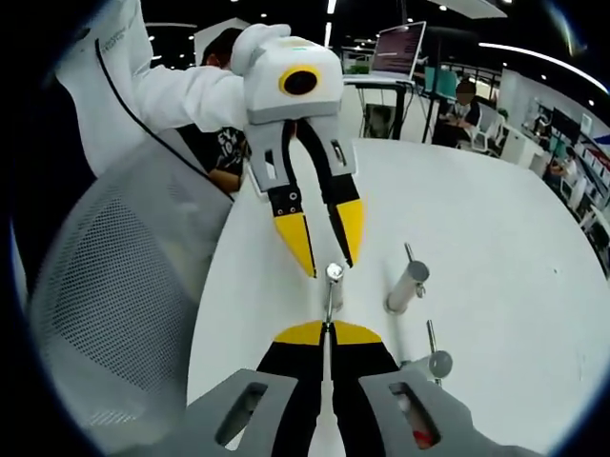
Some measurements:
Let me know the depth of the spot at pixel x=385, y=124.
Options: 639 cm | 120 cm | 366 cm | 210 cm

210 cm

I want to know how far the spot at pixel x=449, y=109 is from the camera.
Options: 150 cm | 90 cm

150 cm

I want to know how far the spot at pixel x=273, y=87 is from the camera.
Options: 20 cm | 11 cm

11 cm

Can you measure the spot at pixel x=201, y=314 to the spot at pixel x=385, y=124?
Options: 256 cm | 151 cm

256 cm

